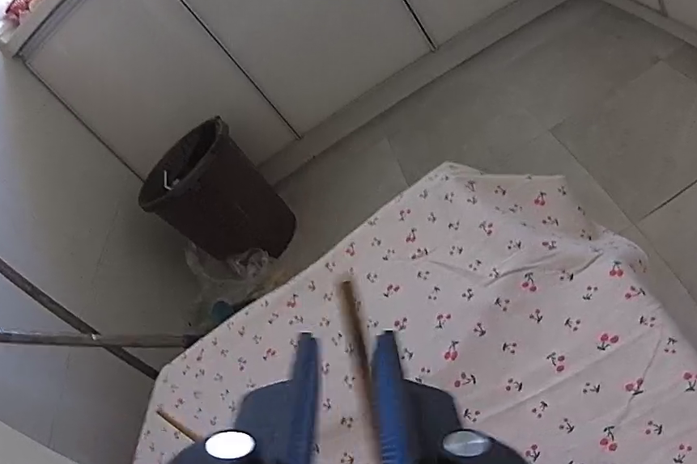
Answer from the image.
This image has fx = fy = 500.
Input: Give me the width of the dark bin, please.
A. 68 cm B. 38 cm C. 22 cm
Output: C. 22 cm
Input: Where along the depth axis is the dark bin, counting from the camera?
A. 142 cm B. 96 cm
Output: B. 96 cm
